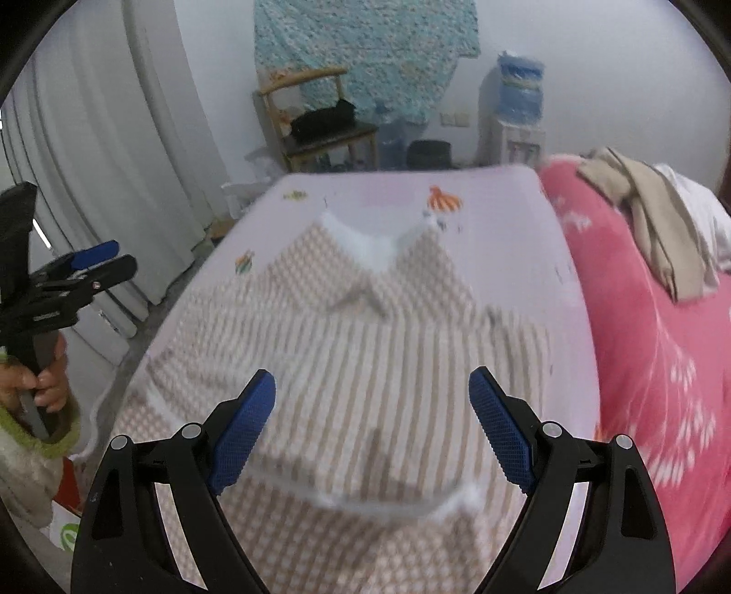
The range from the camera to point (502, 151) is 1196 millimeters.
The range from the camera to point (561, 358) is 199 millimeters.
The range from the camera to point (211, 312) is 261 millimeters.
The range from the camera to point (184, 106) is 907 millimeters.
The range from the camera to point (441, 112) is 1287 millimeters.
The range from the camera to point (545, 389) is 168 millimeters.
